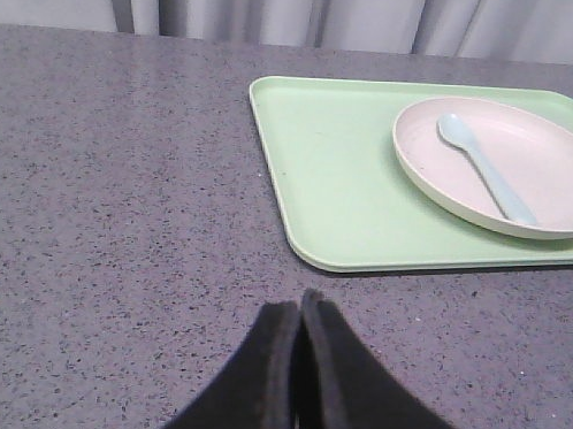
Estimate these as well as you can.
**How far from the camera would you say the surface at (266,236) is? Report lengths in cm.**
Roughly 40.4 cm

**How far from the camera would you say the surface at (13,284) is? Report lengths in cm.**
Roughly 33.9 cm

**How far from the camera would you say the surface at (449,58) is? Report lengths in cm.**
Roughly 70.6 cm

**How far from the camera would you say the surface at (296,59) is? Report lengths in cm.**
Roughly 63.6 cm

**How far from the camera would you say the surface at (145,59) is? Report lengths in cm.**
Roughly 58.0 cm

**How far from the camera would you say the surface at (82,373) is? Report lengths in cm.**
Roughly 30.2 cm

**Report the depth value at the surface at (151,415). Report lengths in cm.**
Roughly 28.9 cm

